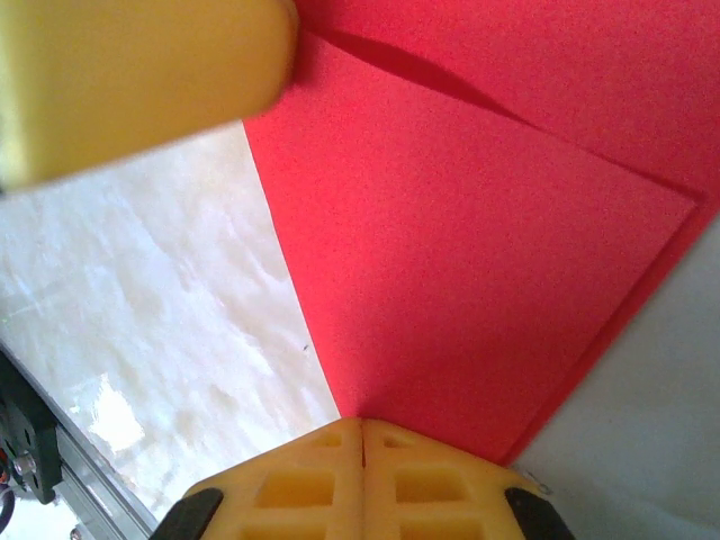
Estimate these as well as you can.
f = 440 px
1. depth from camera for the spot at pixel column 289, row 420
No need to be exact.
11 centimetres
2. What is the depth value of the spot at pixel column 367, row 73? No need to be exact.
7 centimetres
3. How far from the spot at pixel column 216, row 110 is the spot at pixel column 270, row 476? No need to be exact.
6 centimetres
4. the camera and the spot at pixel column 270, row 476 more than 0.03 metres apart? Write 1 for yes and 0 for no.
1
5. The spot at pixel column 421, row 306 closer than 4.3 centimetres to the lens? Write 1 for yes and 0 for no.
0
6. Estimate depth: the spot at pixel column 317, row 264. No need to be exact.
9 centimetres
